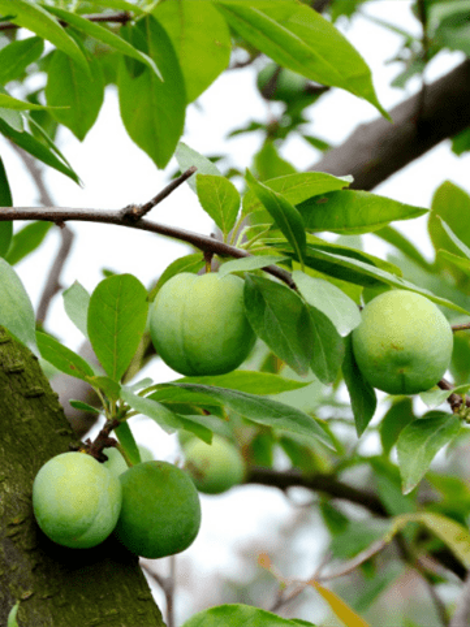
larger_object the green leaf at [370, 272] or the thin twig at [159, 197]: green leaf
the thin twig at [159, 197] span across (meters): 0.003
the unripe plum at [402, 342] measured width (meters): 0.039
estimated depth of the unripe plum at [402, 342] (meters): 0.413
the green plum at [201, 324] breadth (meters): 0.044
